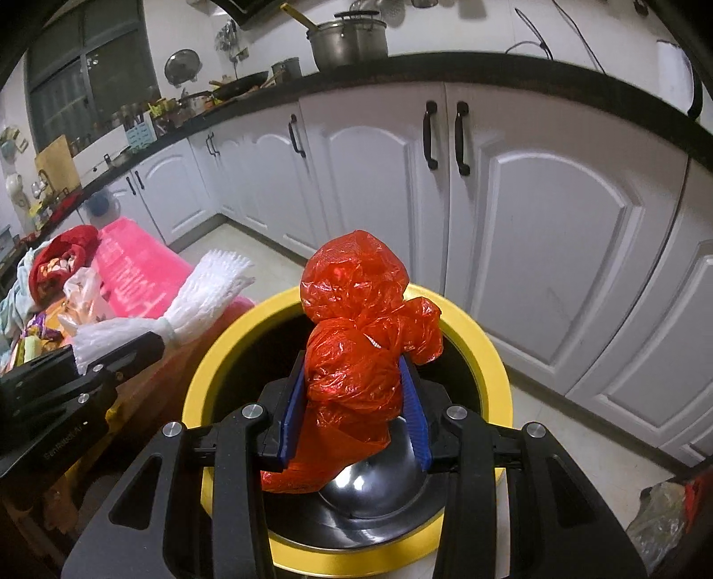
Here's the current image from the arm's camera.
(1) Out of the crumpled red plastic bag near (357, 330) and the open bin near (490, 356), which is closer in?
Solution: the crumpled red plastic bag
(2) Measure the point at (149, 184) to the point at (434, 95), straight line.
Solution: 64.0 inches
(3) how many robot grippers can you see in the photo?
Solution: two grippers
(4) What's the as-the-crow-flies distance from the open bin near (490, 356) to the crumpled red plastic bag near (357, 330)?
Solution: 5.4 inches
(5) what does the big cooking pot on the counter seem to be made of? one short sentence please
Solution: it seems to be made of silvery metal.
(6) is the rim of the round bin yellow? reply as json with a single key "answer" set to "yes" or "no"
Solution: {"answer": "yes"}
